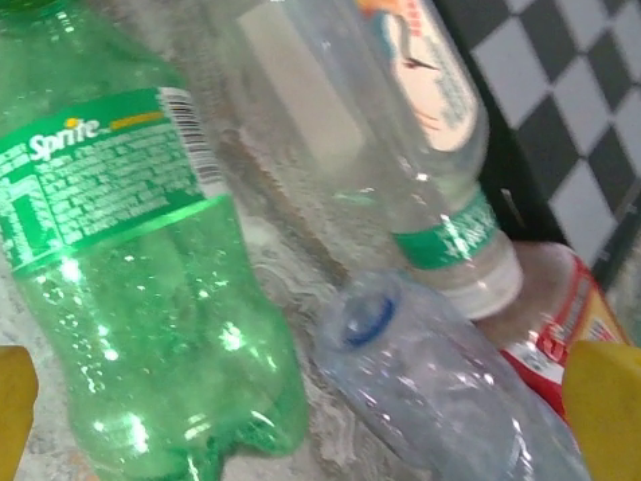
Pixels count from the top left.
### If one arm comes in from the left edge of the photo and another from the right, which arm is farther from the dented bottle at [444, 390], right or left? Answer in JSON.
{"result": "left"}

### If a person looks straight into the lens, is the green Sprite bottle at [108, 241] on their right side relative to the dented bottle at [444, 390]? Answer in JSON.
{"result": "yes"}

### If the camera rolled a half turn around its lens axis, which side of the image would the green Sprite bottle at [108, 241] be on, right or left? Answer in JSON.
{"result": "right"}

